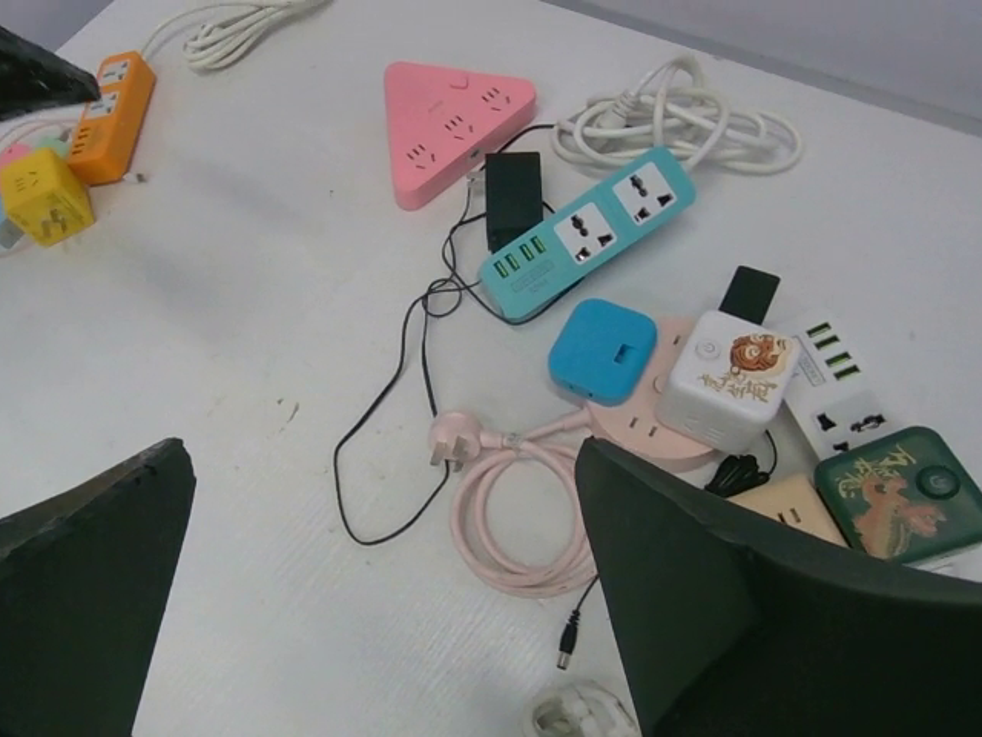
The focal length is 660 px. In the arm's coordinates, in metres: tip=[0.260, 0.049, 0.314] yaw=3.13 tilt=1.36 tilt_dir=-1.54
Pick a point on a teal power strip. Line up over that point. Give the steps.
Teal power strip: at (632, 203)
Spot straight below the gripper: (505, 619)
Offset right in the picture ≈ 0.115 m
Offset up in the picture ≈ 0.264 m
Picture right, in the arm's axes = (cos(yaw), sin(yaw)) = (cos(3.13), sin(3.13)) = (-1.000, 0.012)
Picture up, in the arm's axes = (-sin(yaw), cos(yaw)) = (-0.012, -1.000)
Move = offset right × picture right + offset up × picture up = 0.115 × (-1.000, 0.012) + 0.264 × (-0.012, -1.000) = (-0.118, -0.263) m
Target = tip + move = (0.260, 0.049) + (-0.118, -0.263) = (0.142, -0.214) m
Distance to move = √((-0.118)² + (-0.263)²) = 0.288 m
Lined up already (within 0.02 m)? 0.288 ≥ 0.02, so no
